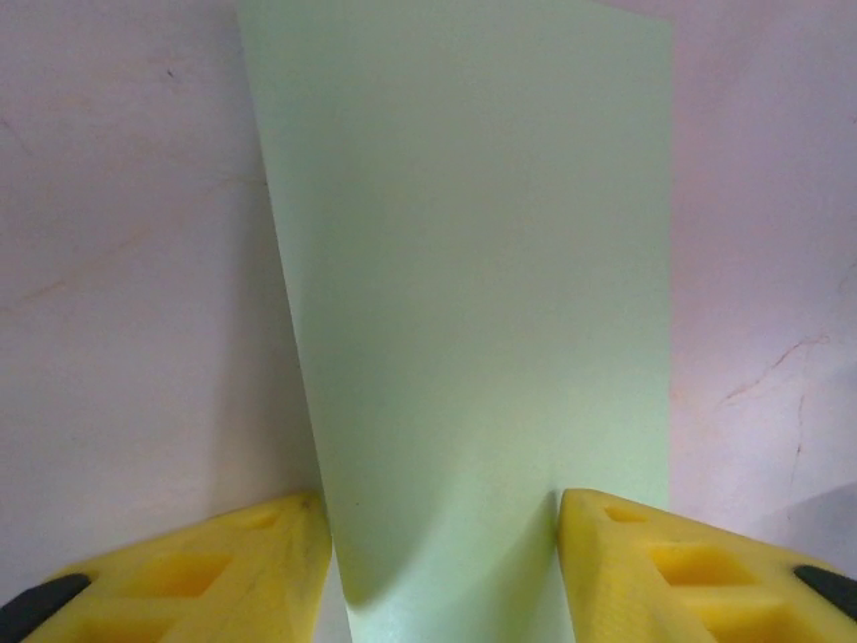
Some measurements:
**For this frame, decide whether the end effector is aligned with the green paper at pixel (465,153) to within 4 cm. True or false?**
False.

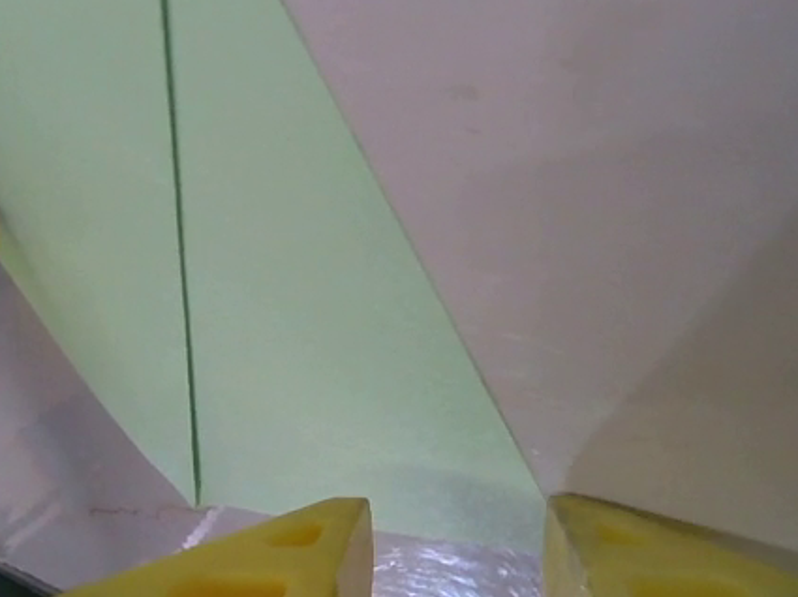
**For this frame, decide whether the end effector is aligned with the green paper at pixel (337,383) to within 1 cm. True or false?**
False.

